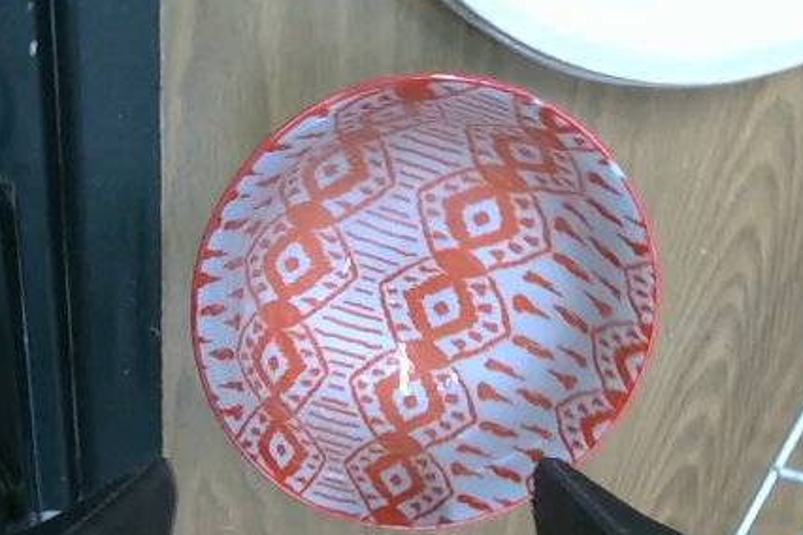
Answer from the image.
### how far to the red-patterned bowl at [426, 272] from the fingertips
9.5 cm

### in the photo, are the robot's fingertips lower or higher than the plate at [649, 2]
lower

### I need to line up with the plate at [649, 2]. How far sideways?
right: 7.9 cm

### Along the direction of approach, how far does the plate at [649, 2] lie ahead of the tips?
12.0 cm

